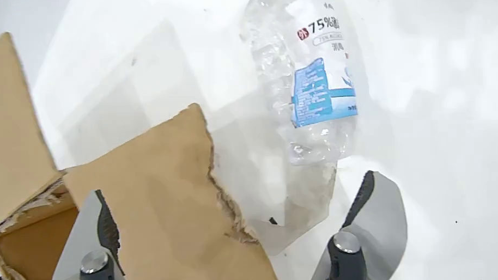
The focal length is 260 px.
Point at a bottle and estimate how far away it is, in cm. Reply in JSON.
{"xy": [291, 25], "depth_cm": 19.0}
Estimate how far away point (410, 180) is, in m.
0.224
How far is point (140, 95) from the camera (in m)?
0.351
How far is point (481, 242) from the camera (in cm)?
20.8
